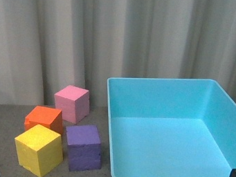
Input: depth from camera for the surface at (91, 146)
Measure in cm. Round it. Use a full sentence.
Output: The surface at (91, 146) has a depth from the camera of 47 centimeters.
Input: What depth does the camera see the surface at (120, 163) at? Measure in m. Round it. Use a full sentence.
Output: From where the picture was taken, the surface at (120, 163) is about 0.51 meters away.
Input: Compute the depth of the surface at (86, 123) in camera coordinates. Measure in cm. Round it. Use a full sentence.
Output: The camera is separated from the surface at (86, 123) by 65 centimeters.
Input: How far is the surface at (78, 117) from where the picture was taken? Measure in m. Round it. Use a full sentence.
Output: Relative to the camera, the surface at (78, 117) sits at a depth of 0.65 meters.
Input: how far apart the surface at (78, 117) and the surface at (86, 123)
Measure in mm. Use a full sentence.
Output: The Euclidean distance from the surface at (78, 117) to the surface at (86, 123) measures 25 millimeters.
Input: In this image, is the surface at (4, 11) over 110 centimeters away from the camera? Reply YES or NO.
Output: NO
